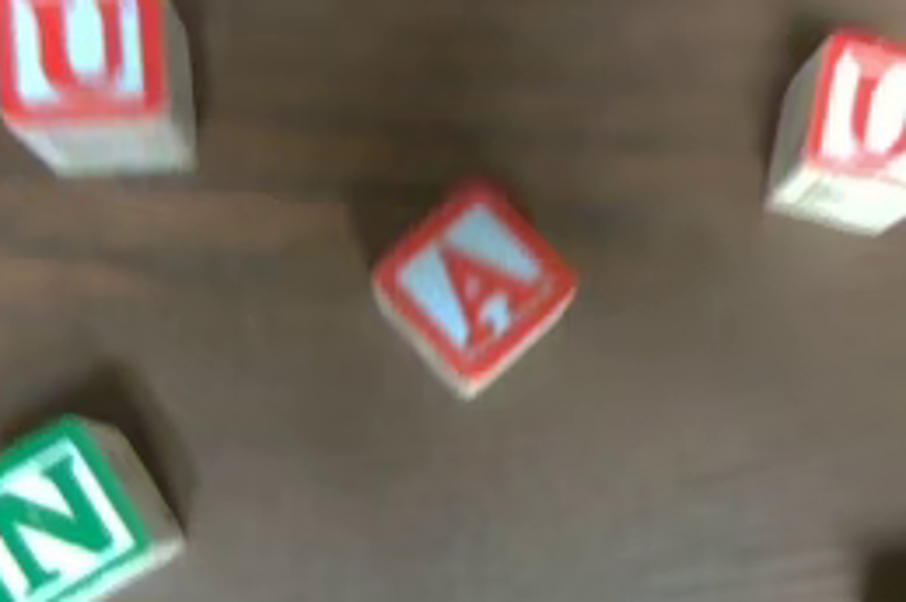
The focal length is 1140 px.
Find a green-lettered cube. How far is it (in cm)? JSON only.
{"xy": [54, 523], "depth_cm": 20.5}
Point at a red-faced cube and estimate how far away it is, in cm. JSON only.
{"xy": [85, 33], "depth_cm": 21.5}
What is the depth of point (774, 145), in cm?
26.7
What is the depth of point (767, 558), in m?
0.257
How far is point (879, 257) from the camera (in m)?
0.270
